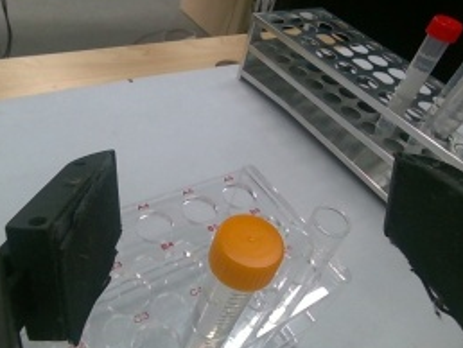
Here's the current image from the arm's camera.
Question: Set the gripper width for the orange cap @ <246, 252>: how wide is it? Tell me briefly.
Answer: Probably around 2.0 cm.

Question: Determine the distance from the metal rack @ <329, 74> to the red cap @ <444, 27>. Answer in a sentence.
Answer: It's about 8.8 cm.

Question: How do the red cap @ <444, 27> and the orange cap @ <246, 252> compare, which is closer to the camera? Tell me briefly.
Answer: the orange cap

